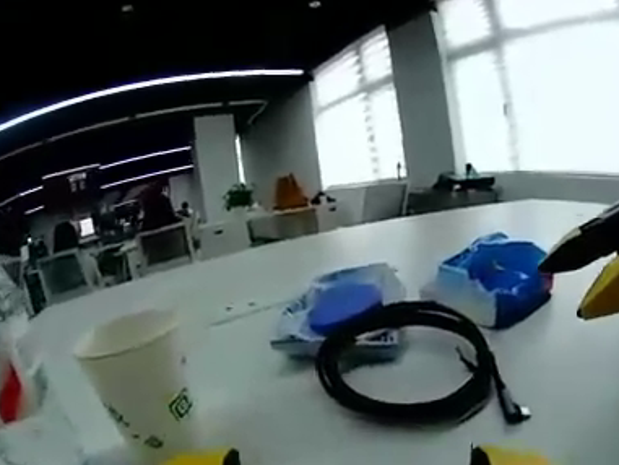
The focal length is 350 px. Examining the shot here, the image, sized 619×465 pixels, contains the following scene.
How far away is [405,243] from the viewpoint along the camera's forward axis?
73.9cm

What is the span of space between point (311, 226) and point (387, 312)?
253.4 centimetres

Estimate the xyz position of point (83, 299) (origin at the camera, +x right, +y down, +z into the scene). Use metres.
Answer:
(-0.625, 0.149, 0.774)

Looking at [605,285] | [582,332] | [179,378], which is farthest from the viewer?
[582,332]

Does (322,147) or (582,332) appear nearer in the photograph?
(582,332)

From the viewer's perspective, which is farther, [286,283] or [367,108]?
[367,108]

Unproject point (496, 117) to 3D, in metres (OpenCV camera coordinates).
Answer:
(1.347, -0.922, 2.206)

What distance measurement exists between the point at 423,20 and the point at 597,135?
1852mm

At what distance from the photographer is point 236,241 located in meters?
2.92

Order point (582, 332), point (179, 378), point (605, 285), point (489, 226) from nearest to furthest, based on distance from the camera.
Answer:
1. point (605, 285)
2. point (179, 378)
3. point (582, 332)
4. point (489, 226)

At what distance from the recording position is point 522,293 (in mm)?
282

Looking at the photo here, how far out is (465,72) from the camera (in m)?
2.37

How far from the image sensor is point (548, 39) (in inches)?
64.85

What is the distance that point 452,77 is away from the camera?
98.41 inches

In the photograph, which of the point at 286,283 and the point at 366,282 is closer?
the point at 366,282

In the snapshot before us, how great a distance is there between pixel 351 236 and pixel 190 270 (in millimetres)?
445

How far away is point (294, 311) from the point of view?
14.51 inches

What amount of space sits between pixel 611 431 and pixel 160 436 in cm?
26.0

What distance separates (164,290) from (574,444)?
72.2cm

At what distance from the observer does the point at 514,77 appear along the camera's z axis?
6.501ft

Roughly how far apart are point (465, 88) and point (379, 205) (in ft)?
4.04

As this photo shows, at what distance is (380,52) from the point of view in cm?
321.1

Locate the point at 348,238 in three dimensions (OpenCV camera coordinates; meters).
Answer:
(0.105, 0.015, 0.926)
